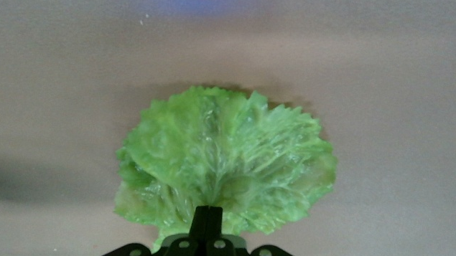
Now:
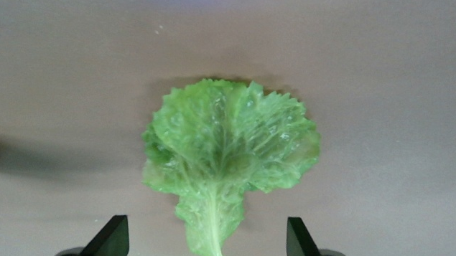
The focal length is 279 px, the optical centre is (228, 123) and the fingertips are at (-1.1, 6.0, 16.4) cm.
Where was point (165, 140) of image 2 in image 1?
[144, 166]
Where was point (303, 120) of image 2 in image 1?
[317, 140]
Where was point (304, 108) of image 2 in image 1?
[318, 126]
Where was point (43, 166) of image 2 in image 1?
out of view
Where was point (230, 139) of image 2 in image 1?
[225, 159]
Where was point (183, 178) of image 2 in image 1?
[166, 205]
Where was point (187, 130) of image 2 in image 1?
[172, 152]
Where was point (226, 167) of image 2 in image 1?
[220, 192]
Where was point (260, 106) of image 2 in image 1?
[263, 122]
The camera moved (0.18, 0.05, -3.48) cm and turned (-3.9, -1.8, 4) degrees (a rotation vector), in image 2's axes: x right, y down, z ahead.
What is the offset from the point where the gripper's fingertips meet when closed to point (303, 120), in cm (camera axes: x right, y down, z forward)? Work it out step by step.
Same point in image 1: (317, 140)
Lens distortion: small
Corrected for the turn = (317, 140) rotated by (3.9, 1.8, -4) degrees = (327, 114)
Parallax in x = 327 - 303 = 24 px
Pixels from centre = 327 - 228 = 99 px
Depth = (focal length * move right - pixels from centre * move ahead) / parallax = (279 * 0.18 - 99 * (-3.48)) / 24 = (50.22 - (-344.52)) / 24 = 394.74 / 24 = 16.4 cm
Right of the camera = (x - centre x) * depth / focal length = (303 - 228) * 16.4 / 279 = 4.4 cm
Down from the camera = (y - centre y) * depth / focal length = (120 - 123) * 16.4 / 279 = -0.2 cm
From the fingertips = (right, down, depth) - fingertips = (4.4, -0.2, 16.4) - (-1.1, 6.0, 16.4) = (5.5, -6.2, 0.0) cm
Between the fingers? no
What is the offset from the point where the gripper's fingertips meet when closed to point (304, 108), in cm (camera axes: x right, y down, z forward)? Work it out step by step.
Same point in image 1: (318, 126)
Lens distortion: small
Corrected for the turn = (318, 126) rotated by (3.9, 1.8, -4) degrees = (327, 100)
Parallax in x = 327 - 304 = 23 px
Pixels from centre = 327 - 228 = 99 px
Depth = (focal length * move right - pixels from centre * move ahead) / parallax = (279 * 0.18 - 99 * (-3.48)) / 23 = (50.22 - (-344.52)) / 23 = 394.74 / 23 = 17.2 cm
Right of the camera = (x - centre x) * depth / focal length = (304 - 228) * 17.2 / 279 = 4.7 cm
Down from the camera = (y - centre y) * depth / focal length = (108 - 123) * 17.2 / 279 = -0.9 cm
From the fingertips = (right, down, depth) - fingertips = (4.7, -0.9, 17.2) - (-1.1, 6.0, 16.4) = (5.8, -6.9, 0.8) cm
Between the fingers? no
